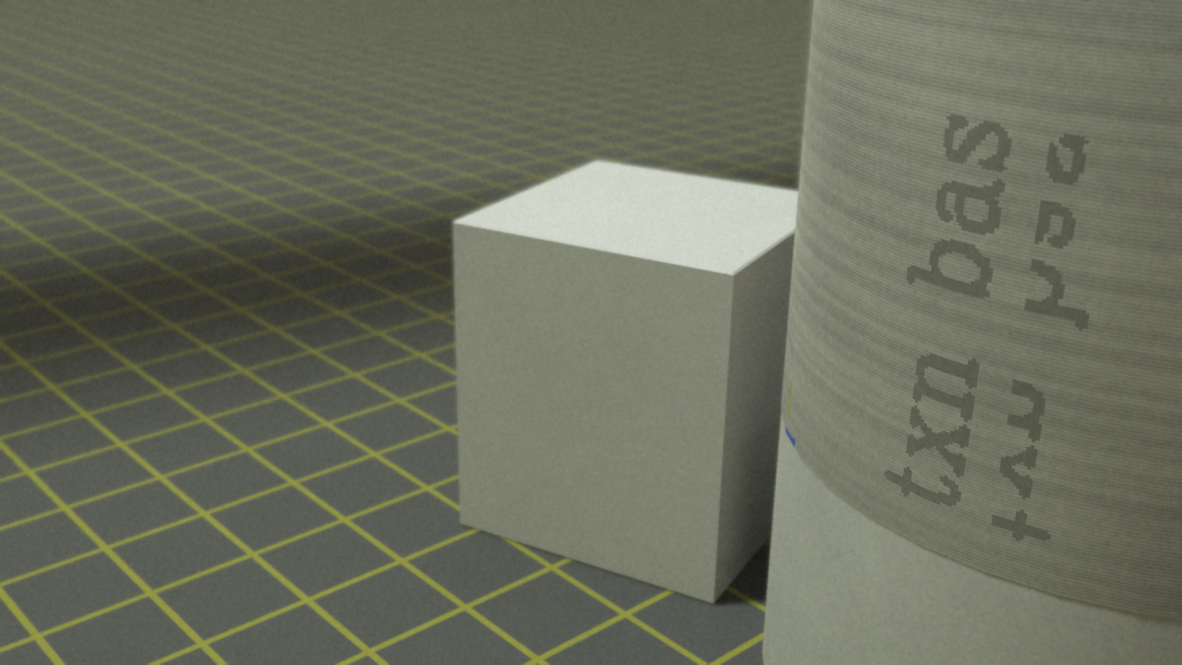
the block at (625,369)/the spot at pixel (1070,1) closer to camera: The spot at pixel (1070,1)
the spot at pixel (633,426) depth (from camera): 196 mm
the spot at pixel (1117,368) z distance from camera: 122 mm
range to the spot at pixel (604,616): 196 mm
distance from the spot at pixel (1117,368) to the block at (625,369): 85 mm
